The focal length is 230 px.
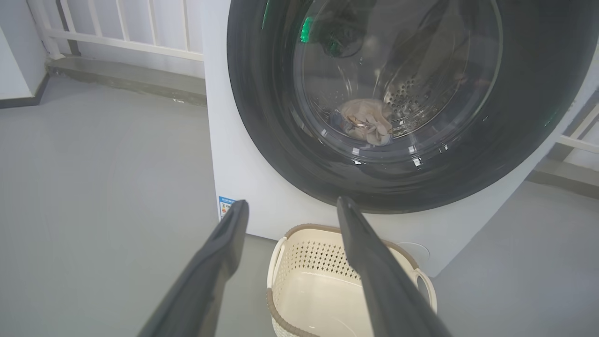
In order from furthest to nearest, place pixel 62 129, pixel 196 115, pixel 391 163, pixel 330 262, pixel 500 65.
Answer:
1. pixel 196 115
2. pixel 62 129
3. pixel 330 262
4. pixel 391 163
5. pixel 500 65

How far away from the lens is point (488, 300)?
0.643 metres

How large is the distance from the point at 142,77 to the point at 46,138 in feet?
1.905

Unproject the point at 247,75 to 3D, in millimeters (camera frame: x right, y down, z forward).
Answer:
(-87, -169, 368)

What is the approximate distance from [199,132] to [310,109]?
69.9 centimetres

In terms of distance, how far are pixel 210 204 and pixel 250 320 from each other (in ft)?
1.139

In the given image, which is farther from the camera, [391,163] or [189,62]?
[189,62]

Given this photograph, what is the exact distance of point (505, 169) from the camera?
35.7 centimetres

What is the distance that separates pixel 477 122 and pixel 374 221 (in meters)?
0.274

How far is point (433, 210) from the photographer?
1.538 ft

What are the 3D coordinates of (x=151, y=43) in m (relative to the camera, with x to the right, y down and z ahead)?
(-0.775, -0.711, 1.148)

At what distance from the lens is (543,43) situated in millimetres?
269

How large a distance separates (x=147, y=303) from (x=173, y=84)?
1.084 meters

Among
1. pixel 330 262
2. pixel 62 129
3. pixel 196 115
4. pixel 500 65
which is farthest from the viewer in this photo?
pixel 196 115

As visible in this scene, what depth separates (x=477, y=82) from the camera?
0.341 meters

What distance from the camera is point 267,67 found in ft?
1.234

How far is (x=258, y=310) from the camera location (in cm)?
47.3

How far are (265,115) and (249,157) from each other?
123 mm

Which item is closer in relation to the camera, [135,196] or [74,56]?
[135,196]

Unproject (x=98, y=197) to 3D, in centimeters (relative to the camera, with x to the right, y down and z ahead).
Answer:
(-55.4, 5.0, 60.3)

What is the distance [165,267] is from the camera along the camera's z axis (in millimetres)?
501

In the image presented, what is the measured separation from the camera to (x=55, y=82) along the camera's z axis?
1055 mm

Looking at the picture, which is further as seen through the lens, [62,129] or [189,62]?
[189,62]
